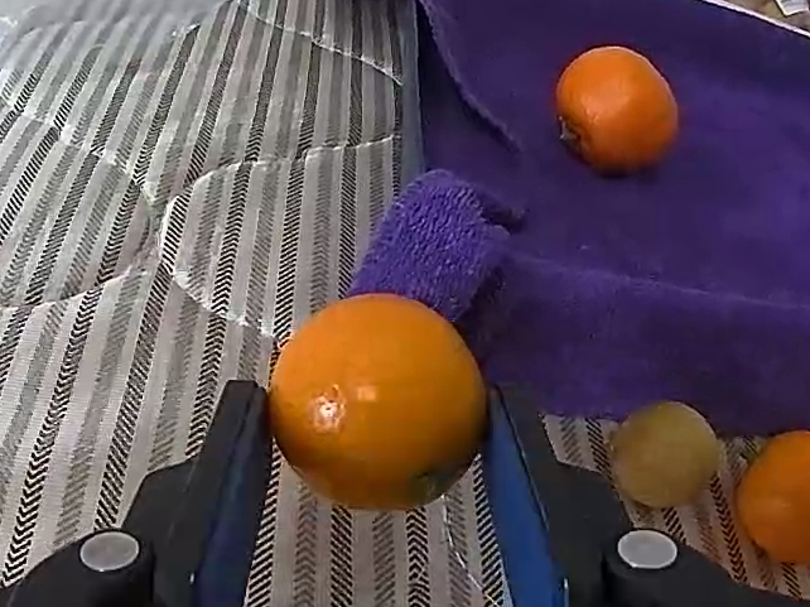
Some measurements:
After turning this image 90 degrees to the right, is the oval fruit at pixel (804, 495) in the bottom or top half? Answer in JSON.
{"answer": "bottom"}
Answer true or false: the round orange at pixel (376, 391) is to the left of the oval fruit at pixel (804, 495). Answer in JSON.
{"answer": "true"}
